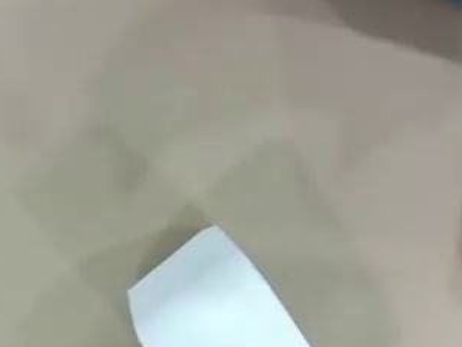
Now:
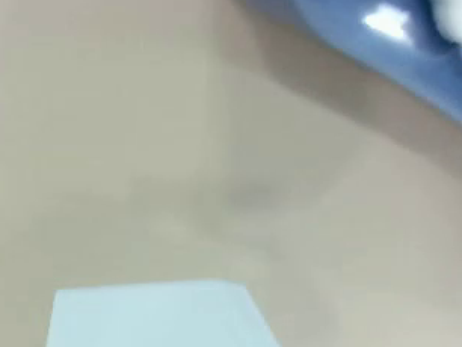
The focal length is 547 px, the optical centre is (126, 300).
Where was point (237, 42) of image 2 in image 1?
out of view
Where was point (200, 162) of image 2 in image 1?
[289, 146]
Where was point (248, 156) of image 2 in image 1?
[344, 127]
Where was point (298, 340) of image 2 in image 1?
out of view
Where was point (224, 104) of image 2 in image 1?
[299, 69]
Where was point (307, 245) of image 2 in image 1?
[436, 228]
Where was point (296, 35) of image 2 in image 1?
out of view
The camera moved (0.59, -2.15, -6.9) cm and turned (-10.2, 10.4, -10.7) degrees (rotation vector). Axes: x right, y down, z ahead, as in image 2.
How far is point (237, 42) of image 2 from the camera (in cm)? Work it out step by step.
Same point in image 1: out of view, so can't triangulate
Depth by eye ≈ 25.8 cm
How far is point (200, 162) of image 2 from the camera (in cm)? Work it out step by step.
Same point in image 1: (289, 146)
Lens distortion: too large to triangulate
Depth by eye ≈ 29.2 cm
